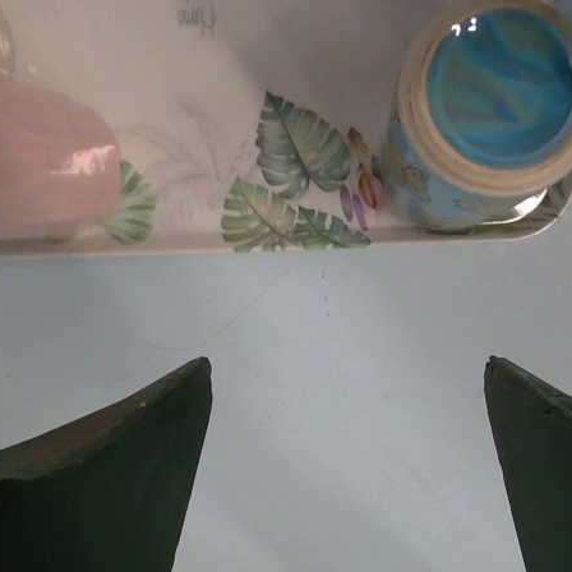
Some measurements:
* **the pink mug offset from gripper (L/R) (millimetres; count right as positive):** -144
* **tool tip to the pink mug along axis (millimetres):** 104
